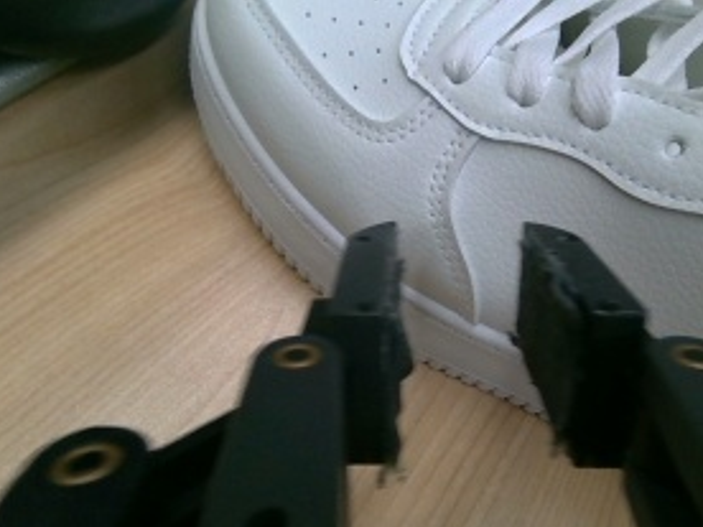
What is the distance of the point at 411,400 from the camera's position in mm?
157

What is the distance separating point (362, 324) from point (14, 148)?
149 mm

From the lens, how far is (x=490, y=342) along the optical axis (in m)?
0.14

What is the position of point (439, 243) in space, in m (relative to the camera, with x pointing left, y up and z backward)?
(-0.021, 0.005, -0.130)

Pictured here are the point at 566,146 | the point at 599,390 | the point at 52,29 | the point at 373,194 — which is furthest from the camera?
the point at 52,29

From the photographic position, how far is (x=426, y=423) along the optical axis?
154 millimetres

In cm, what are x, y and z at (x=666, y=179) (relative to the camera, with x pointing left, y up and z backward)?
(-6.2, 1.7, -10.3)

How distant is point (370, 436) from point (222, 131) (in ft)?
0.36

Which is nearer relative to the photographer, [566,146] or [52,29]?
[566,146]

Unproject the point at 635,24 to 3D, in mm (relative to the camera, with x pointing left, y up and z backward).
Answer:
(-66, 56, -122)

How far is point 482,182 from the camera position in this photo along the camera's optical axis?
123 mm

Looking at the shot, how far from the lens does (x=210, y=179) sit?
181 millimetres

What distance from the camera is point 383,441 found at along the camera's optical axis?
81mm

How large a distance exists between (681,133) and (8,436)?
0.542 ft

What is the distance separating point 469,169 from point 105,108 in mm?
128

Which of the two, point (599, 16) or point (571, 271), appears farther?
point (599, 16)

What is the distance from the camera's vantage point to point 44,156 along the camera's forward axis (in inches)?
6.95

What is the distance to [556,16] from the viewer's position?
12.7 centimetres

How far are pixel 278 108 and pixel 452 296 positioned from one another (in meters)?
0.07

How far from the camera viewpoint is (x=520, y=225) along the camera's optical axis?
122 millimetres

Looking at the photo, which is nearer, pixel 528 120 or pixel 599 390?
pixel 599 390

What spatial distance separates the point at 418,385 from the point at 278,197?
67 mm

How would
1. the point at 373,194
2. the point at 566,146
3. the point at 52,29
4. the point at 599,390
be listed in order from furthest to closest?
the point at 52,29 > the point at 373,194 > the point at 566,146 > the point at 599,390
